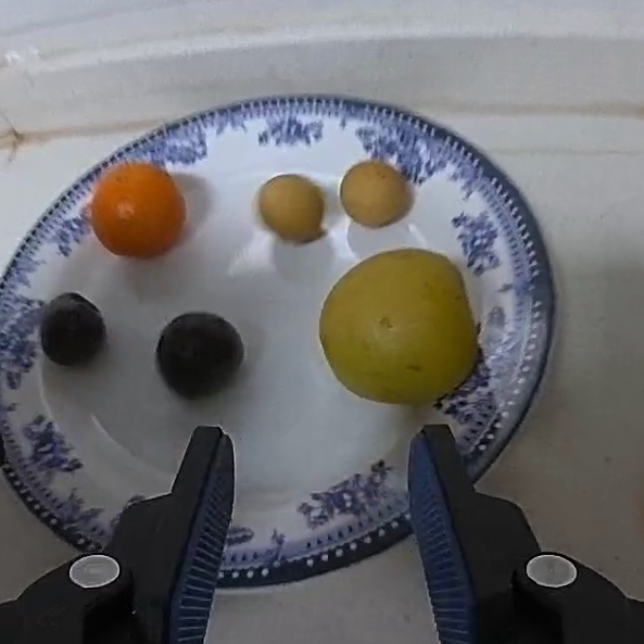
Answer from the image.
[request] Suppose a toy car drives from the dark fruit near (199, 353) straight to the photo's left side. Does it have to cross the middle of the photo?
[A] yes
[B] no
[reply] B
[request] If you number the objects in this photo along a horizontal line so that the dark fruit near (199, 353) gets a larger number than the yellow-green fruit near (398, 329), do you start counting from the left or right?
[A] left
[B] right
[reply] B
